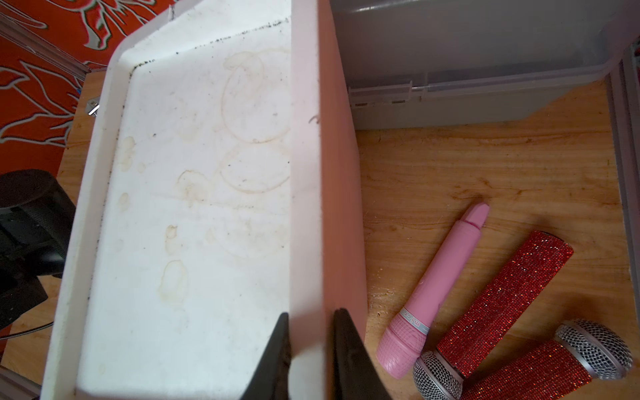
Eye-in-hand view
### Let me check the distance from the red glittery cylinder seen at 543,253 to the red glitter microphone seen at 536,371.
about 4.7 inches

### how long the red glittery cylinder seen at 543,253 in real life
about 7.2 inches

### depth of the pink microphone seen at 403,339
about 10.9 inches

